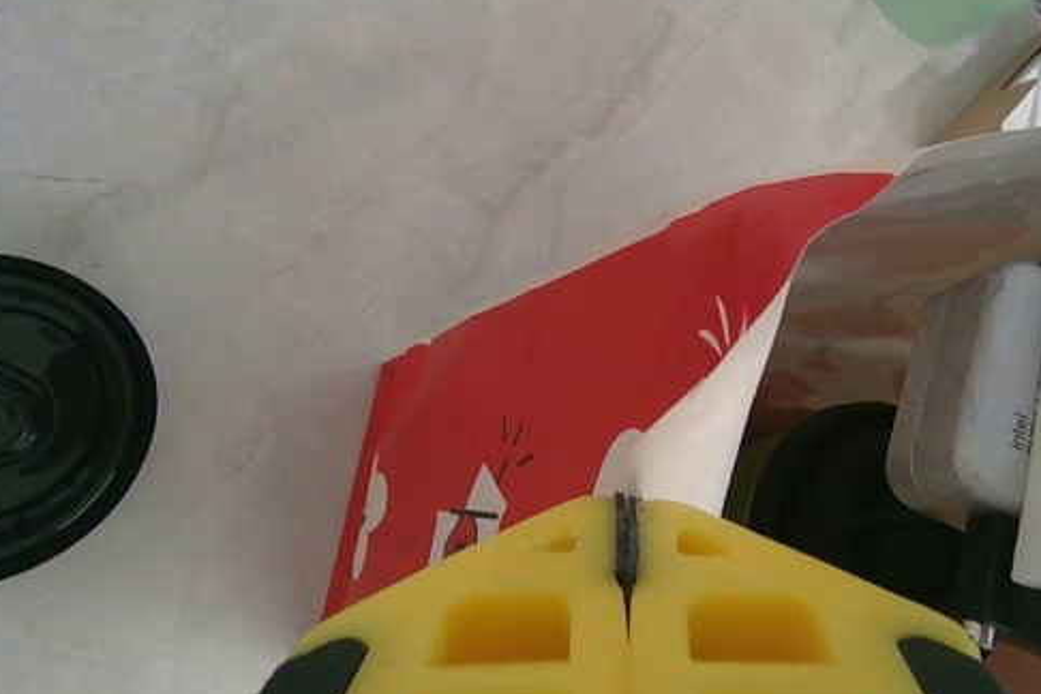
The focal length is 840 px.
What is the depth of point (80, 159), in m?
0.286
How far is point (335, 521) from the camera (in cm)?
29.8
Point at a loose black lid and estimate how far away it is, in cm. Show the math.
Location: (37, 410)
Opposite edges: (54, 268), (54, 555)
Size in the image = 555 - 268 = 287 px
Actual size ≈ 8.2 cm
Depth = focal length * actual size / size in the image = 840 * 8.2 / 287 = 24.0 cm
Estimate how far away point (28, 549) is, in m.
0.234
